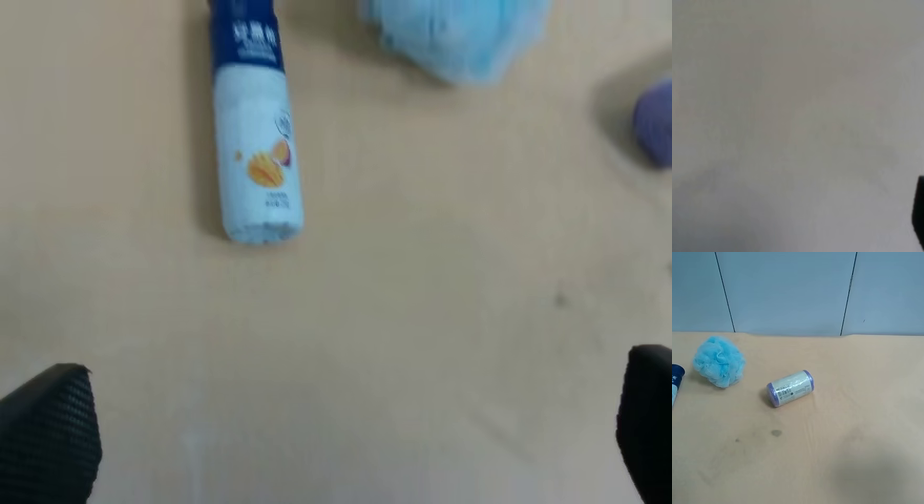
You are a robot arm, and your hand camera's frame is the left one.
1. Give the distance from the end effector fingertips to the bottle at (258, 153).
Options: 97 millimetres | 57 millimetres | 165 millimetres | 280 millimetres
280 millimetres
